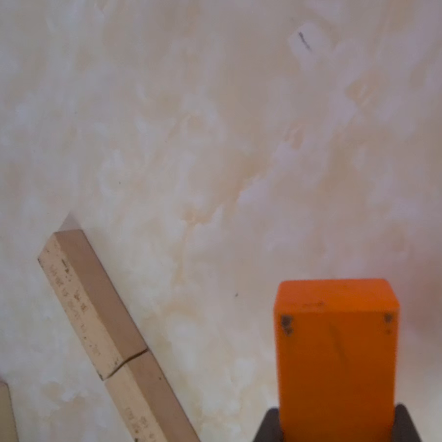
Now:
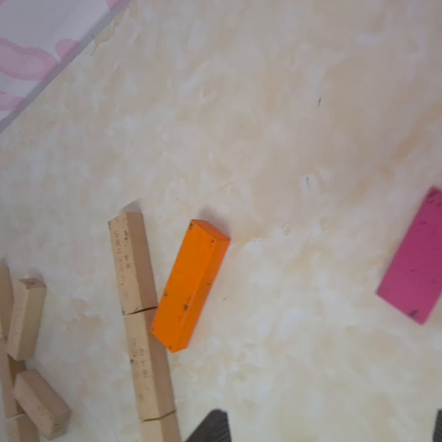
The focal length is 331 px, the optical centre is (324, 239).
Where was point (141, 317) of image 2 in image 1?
[127, 373]
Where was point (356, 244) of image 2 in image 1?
[428, 94]
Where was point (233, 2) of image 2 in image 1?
out of view
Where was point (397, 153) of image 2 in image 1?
out of view
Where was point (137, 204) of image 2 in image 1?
[71, 219]
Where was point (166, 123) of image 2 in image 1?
[66, 84]
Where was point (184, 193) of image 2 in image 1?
[124, 168]
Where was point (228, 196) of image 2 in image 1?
[188, 137]
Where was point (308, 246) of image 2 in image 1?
[342, 144]
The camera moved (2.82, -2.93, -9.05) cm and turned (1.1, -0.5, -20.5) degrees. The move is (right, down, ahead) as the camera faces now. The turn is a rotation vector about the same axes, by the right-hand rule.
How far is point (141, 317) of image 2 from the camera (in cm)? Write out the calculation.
Match in image 1: (127, 373)
Lens distortion: small, but non-square pixels can throw off triangulation
Depth ≈ 25.8 cm
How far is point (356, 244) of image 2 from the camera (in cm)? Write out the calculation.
Match in image 1: (428, 94)
Lens distortion: small, but non-square pixels can throw off triangulation
Depth ≈ 19.6 cm
